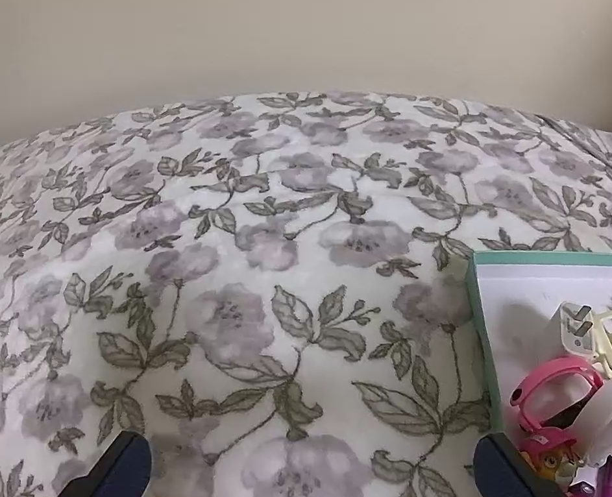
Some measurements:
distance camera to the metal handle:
no metal handle in this image
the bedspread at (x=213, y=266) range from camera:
330 millimetres
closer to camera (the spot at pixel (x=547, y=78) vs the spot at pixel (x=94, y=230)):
the spot at pixel (x=94, y=230)
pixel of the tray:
(x=487, y=331)
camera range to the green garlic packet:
no green garlic packet in this image
